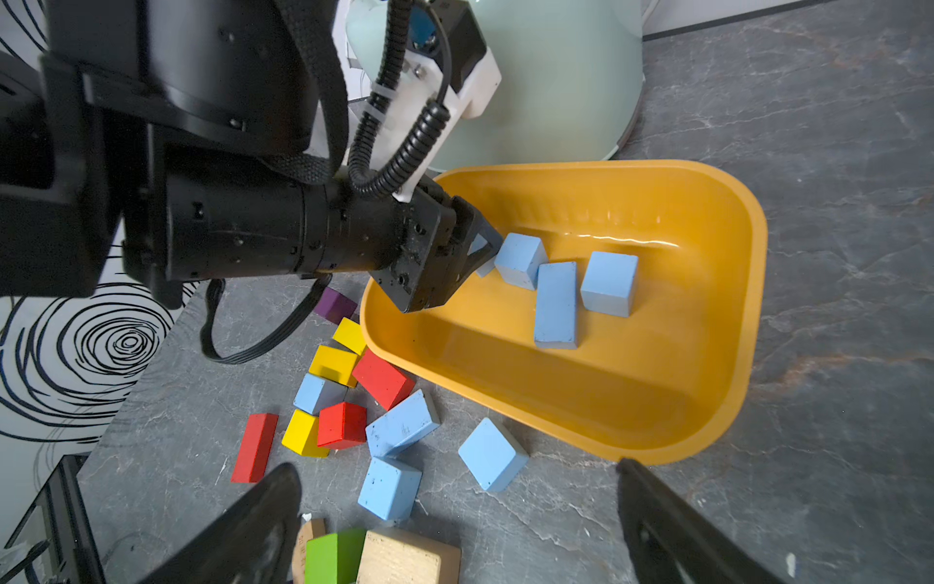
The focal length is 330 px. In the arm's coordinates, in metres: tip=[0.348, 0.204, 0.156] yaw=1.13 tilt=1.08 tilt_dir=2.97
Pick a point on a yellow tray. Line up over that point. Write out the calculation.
Yellow tray: pixel (732, 252)
Spot straight below the gripper: (560, 494)
Gap right in the image ≈ 0.120 m
Gap up in the image ≈ 0.106 m
Image right, in the arm's axes = (cos(yaw), sin(yaw)) = (cos(1.13), sin(1.13)) = (0.427, 0.904)
Image up, in the arm's axes = (-sin(yaw), cos(yaw)) = (-0.904, 0.427)
Move = gap right × image right + gap up × image up = 0.120 × (0.427, 0.904) + 0.106 × (-0.904, 0.427) = (-0.045, 0.154) m
Target = tip + move = (0.348, 0.204) + (-0.045, 0.154) = (0.303, 0.358) m
Length of the move = √((-0.045)² + 0.154²) = 0.160 m
Lined up before moving (within 0.02 m)? 0.160 ≥ 0.02, so no
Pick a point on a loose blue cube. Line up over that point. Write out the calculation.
Loose blue cube: pixel (492, 455)
Spot straight below the gripper: (560, 494)
Gap right in the image ≈ -0.034 m
Gap up in the image ≈ 0.020 m
Image right, in the arm's axes = (cos(yaw), sin(yaw)) = (cos(1.13), sin(1.13)) = (0.427, 0.904)
Image up, in the arm's axes = (-sin(yaw), cos(yaw)) = (-0.904, 0.427)
Move = gap right × image right + gap up × image up = -0.034 × (0.427, 0.904) + 0.020 × (-0.904, 0.427) = (-0.033, -0.022) m
Target = tip + move = (0.348, 0.204) + (-0.033, -0.022) = (0.315, 0.182) m
Length of the move = √((-0.033)² + (-0.022)²) = 0.040 m
Lined up before moving (within 0.02 m)? 0.040 ≥ 0.02, so no
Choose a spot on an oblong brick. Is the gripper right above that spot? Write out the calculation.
Oblong brick: pixel (555, 304)
Spot straight below the gripper: (560, 494)
Gap right in the image ≈ 0.018 m
Gap up in the image ≈ 0.112 m
Image right, in the arm's axes = (cos(yaw), sin(yaw)) = (cos(1.13), sin(1.13)) = (0.427, 0.904)
Image up, in the arm's axes = (-sin(yaw), cos(yaw)) = (-0.904, 0.427)
Move = gap right × image right + gap up × image up = 0.018 × (0.427, 0.904) + 0.112 × (-0.904, 0.427) = (-0.094, 0.064) m
Target = tip + move = (0.348, 0.204) + (-0.094, 0.064) = (0.254, 0.268) m
Length of the move = √((-0.094)² + 0.064²) = 0.114 m
Lined up (within 0.02 m)? 0.114 ≥ 0.02, so no
